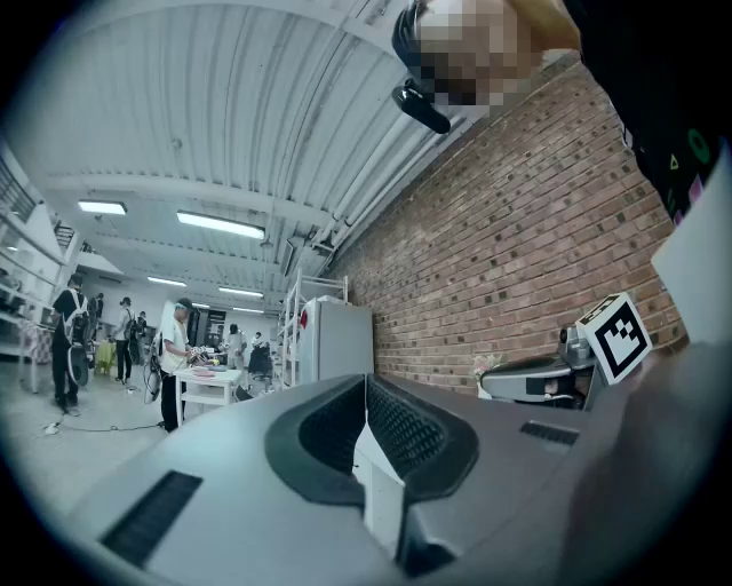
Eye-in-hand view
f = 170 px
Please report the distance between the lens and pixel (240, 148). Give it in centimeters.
129.4 cm
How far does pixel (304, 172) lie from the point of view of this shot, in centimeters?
173.8 cm
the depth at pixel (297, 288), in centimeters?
188.0 cm
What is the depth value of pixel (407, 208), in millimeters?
1507 mm
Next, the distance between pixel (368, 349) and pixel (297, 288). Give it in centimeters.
103.2 cm
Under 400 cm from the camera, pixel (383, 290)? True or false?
true
